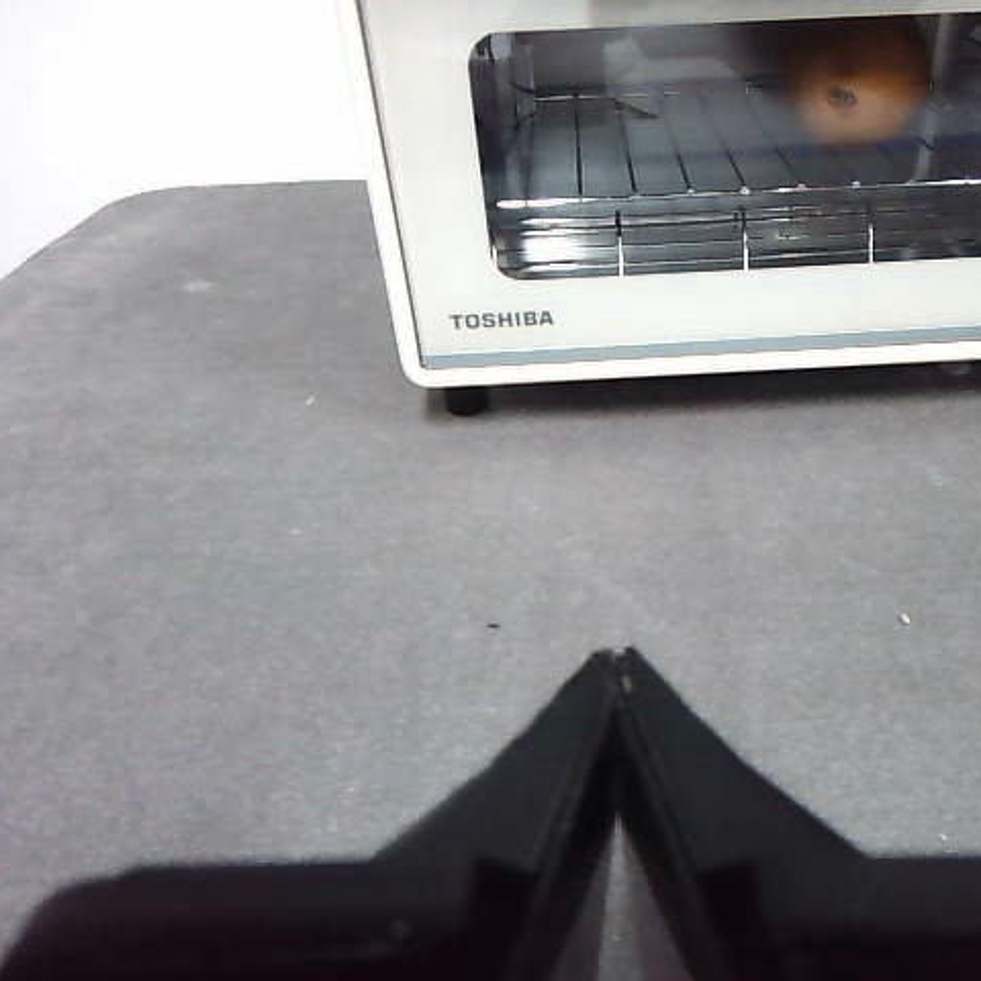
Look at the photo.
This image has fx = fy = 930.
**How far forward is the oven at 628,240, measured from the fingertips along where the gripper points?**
0.269 meters or so.

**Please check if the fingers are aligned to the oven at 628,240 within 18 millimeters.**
no

